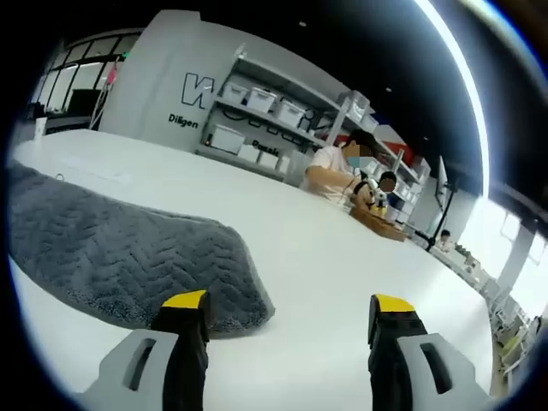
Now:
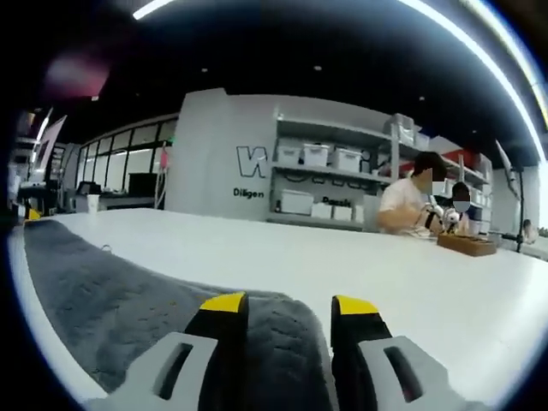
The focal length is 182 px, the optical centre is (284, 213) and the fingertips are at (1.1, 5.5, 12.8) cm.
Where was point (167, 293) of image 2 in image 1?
[129, 218]
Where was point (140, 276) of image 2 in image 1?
[102, 203]
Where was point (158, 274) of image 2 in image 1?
[116, 200]
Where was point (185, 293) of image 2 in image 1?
[144, 216]
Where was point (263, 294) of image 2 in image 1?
[202, 219]
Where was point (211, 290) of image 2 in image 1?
[163, 214]
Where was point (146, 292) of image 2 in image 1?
[112, 218]
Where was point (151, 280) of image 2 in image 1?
[113, 207]
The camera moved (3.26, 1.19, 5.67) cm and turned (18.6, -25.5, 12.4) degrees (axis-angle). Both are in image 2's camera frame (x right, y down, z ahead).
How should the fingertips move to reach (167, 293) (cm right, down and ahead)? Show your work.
In image 1: (129, 218)
Lens distortion: too large to triangulate
Depth: about 14.8 cm
Right of the camera: about -12.4 cm
Down from the camera: about 8.4 cm
From the fingertips = (right, down, depth) - fingertips = (-12.4, 8.4, 14.8) - (1.1, 5.5, 12.8) = (-13.5, 2.9, 2.0) cm
Would closing now pinch that exact spot? no
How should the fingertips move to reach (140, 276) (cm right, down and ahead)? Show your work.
In image 1: (102, 203)
Lens distortion: too large to triangulate
Depth: about 16.0 cm
Right of the camera: about -17.6 cm
Down from the camera: about 7.7 cm
From the fingertips = (right, down, depth) - fingertips = (-17.6, 7.7, 16.0) - (1.1, 5.5, 12.8) = (-18.7, 2.2, 3.2) cm
Would closing now pinch that exact spot? no
